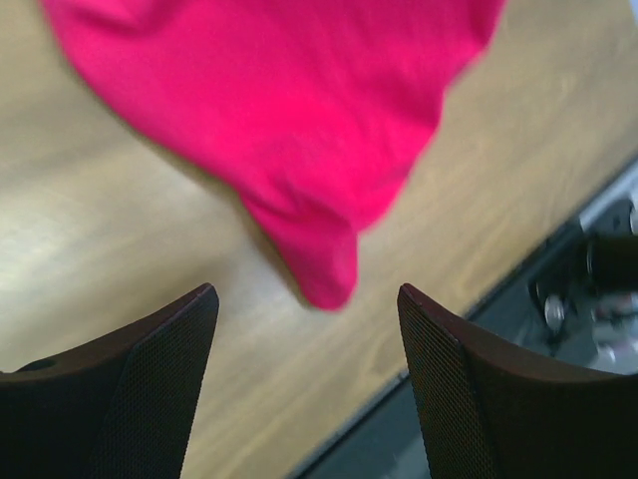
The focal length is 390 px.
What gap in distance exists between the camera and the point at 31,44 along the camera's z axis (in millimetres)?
189

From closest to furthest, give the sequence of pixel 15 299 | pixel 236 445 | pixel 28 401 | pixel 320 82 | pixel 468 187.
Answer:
pixel 28 401, pixel 15 299, pixel 236 445, pixel 320 82, pixel 468 187

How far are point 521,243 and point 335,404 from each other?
223 millimetres

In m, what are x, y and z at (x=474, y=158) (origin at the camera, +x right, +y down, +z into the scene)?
(0.128, -0.072, 0.327)

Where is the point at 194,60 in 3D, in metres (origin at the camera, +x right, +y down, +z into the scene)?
(-0.073, -0.105, 0.222)

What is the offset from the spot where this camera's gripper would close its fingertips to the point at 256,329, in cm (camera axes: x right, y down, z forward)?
(-3.3, 3.3, 8.6)

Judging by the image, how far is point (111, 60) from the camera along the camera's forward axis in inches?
7.91

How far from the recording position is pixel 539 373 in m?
0.066

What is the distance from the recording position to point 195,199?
22.2 centimetres

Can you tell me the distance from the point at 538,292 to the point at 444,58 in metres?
0.219

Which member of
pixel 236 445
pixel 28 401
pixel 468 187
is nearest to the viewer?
pixel 28 401

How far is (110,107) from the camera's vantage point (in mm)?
204

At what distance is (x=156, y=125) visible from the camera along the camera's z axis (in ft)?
0.692

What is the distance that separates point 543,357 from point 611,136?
0.465 m

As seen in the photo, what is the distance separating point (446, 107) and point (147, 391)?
30.2 cm

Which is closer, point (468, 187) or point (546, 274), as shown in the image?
point (468, 187)

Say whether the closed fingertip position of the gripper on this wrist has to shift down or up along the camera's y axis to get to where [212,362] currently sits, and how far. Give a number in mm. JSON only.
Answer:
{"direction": "down", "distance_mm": 49}

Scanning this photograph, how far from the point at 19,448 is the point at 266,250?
0.185 metres

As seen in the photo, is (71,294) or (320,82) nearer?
(71,294)

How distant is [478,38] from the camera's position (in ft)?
1.077

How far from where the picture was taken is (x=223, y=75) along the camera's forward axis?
22.9cm

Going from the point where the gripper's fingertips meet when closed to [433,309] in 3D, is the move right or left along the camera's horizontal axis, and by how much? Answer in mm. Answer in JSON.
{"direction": "right", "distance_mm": 39}

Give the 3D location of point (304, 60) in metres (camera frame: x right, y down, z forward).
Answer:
(-0.011, -0.120, 0.255)

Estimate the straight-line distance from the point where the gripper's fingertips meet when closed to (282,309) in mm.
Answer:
99

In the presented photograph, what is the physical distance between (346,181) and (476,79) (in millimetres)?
170

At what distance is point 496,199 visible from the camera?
338 mm

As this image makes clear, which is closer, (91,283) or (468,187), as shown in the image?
(91,283)
